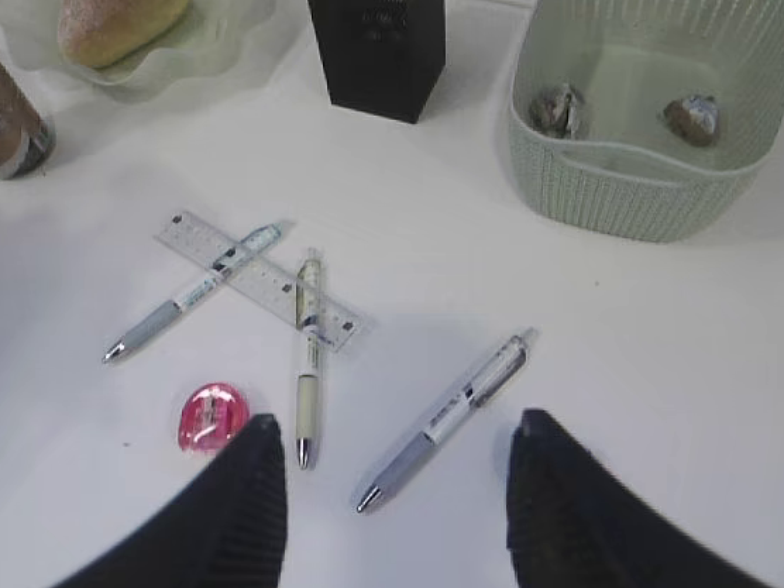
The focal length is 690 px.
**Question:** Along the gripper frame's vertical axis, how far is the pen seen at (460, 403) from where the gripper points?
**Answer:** down 15cm

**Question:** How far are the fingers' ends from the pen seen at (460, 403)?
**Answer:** around 28cm

